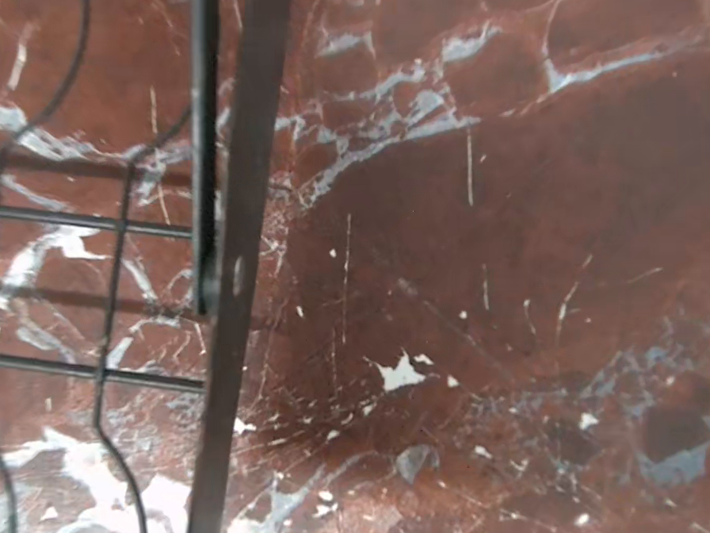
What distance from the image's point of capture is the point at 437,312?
0.159 m

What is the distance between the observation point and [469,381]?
0.520 ft

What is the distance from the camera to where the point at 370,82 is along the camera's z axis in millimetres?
163

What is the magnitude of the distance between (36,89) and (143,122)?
0.037 m

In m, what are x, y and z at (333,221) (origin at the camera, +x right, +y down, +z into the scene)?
(-0.008, -0.012, 0.159)

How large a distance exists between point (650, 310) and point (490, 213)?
0.050m

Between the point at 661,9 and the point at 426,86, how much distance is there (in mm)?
70

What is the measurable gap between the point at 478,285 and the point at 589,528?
0.068m

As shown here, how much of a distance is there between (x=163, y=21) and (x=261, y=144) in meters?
0.049

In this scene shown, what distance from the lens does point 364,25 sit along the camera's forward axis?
16.4 centimetres

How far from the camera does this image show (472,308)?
16.0 cm

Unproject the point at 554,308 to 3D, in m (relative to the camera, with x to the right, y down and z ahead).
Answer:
(0.055, 0.011, 0.161)

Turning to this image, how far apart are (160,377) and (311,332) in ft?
0.153

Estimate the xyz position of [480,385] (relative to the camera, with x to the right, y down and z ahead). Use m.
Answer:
(0.034, 0.031, 0.158)

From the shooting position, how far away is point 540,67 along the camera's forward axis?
166mm

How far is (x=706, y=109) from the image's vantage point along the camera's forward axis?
0.550 ft

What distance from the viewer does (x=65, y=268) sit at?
6.04 inches

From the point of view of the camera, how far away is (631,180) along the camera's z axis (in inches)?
6.50
